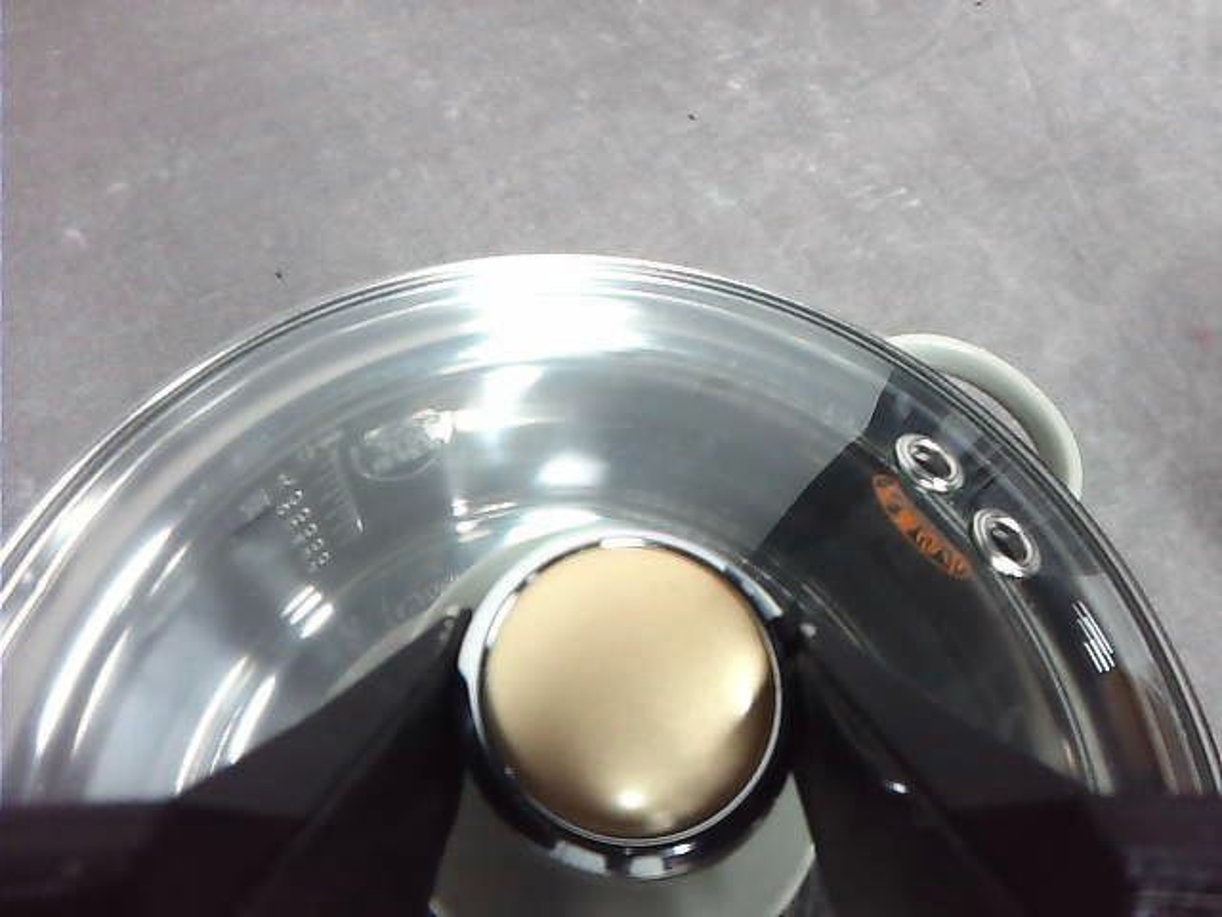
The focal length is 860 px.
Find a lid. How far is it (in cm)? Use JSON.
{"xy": [270, 530], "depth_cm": 20.6}
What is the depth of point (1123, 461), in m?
0.380
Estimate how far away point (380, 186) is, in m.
0.411
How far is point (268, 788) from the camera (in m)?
0.080
